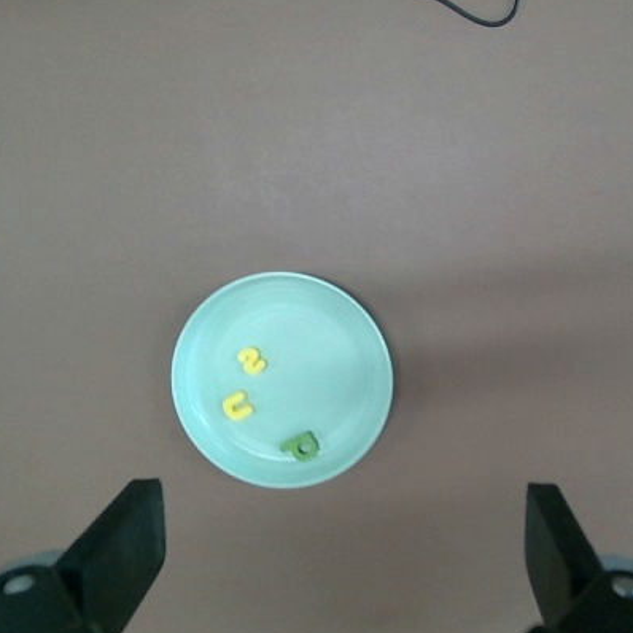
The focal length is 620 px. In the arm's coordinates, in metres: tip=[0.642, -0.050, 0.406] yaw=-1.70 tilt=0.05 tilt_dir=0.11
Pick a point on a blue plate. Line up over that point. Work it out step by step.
Blue plate: at (280, 360)
Going straight down, the gripper lands at: (381, 308)
Offset right in the image ≈ -0.094 m
Offset up in the image ≈ -0.046 m
Image right, in the arm's axes = (cos(yaw), sin(yaw)) = (cos(-1.70), sin(-1.70)) = (-0.129, -0.992)
Image up, in the arm's axes = (-sin(yaw), cos(yaw)) = (0.992, -0.129)
Move = offset right * image right + offset up * image up = -0.094 * (-0.129, -0.992) + (-0.046) * (0.992, -0.129) = (-0.034, 0.099) m
Target = tip + move = (0.642, -0.050) + (-0.034, 0.099) = (0.608, 0.049) m
Distance to move = sqrt((-0.034)^2 + 0.099^2) = 0.105 m
Lined up to begin with (within 0.02 m)? 0.105 >= 0.02, so no
